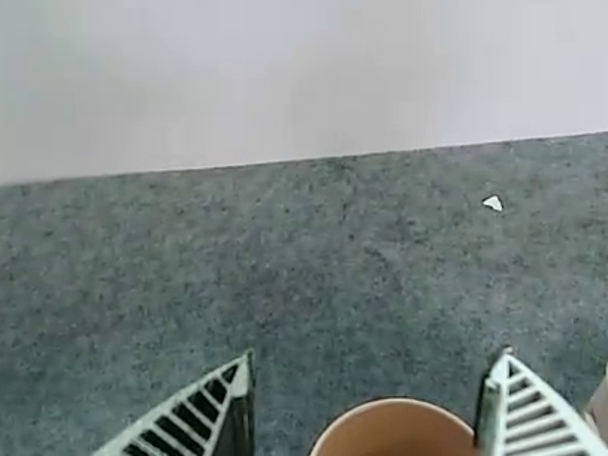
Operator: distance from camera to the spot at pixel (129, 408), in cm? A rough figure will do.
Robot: About 36 cm.
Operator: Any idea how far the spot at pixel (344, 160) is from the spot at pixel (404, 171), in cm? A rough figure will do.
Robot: About 4 cm.
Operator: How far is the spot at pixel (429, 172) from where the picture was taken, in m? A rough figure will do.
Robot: About 0.43 m.
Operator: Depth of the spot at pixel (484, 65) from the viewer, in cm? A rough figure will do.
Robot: About 39 cm.
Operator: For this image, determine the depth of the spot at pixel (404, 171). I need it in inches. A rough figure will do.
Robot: About 17 in.
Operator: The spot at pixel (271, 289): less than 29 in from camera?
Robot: Yes.
